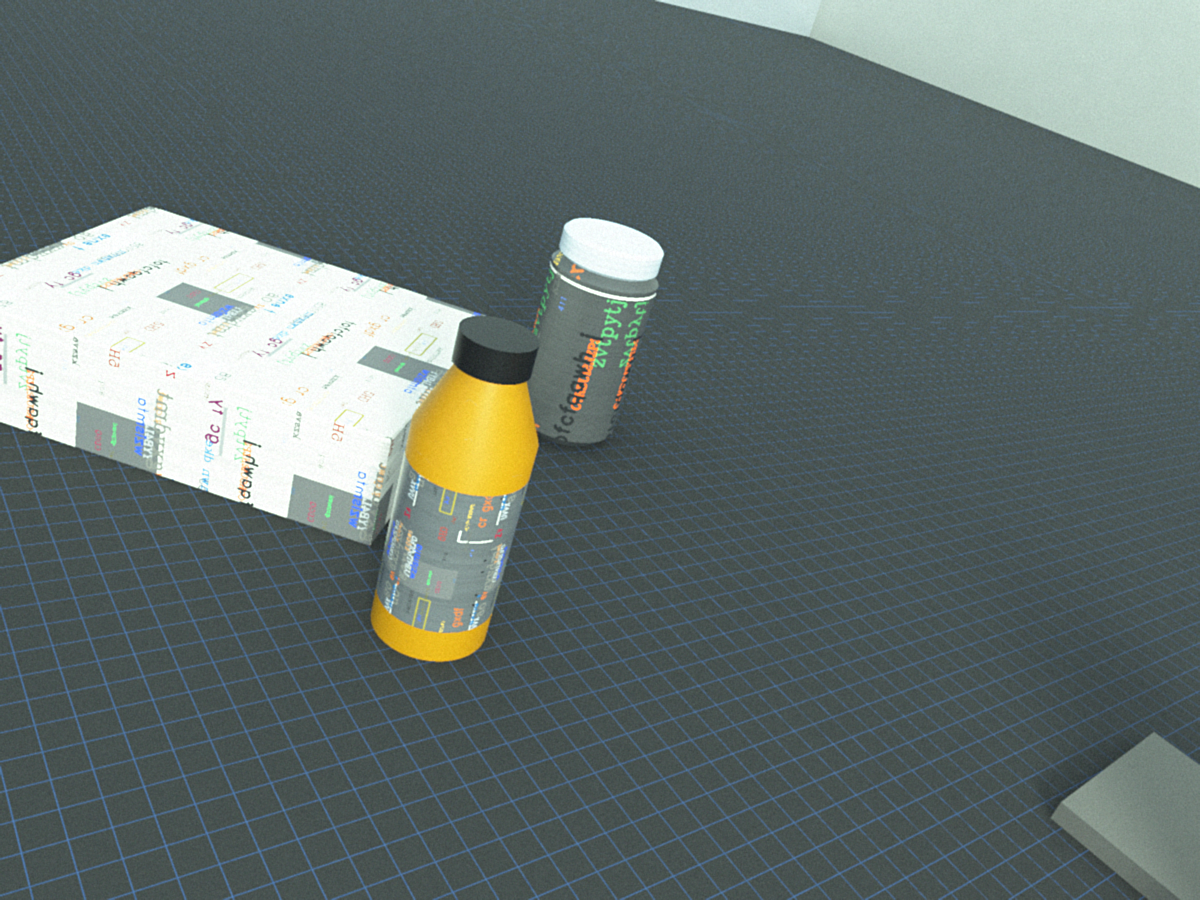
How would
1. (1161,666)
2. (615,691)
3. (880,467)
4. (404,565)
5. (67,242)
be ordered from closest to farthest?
(404,565) → (615,691) → (67,242) → (1161,666) → (880,467)

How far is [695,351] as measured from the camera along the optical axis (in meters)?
0.80

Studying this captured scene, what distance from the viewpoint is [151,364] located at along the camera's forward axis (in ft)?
1.48

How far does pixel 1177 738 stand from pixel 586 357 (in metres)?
0.36

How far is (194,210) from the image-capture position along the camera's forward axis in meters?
0.77

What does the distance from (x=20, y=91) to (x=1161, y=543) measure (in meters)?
0.98

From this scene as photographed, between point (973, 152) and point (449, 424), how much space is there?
2251 mm

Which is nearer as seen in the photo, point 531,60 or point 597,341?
point 597,341

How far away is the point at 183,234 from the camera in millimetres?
581

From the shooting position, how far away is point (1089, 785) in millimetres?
448

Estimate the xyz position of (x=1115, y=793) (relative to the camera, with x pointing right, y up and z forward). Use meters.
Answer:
(0.222, -0.148, 0.448)

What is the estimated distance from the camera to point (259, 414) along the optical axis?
1.486ft

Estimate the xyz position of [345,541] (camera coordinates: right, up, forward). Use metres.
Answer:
(-0.115, -0.041, 0.472)

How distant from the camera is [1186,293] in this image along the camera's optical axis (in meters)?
1.55

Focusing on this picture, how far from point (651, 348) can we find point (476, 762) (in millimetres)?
450

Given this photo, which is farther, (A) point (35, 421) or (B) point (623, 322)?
(B) point (623, 322)

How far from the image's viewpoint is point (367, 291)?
0.58 m
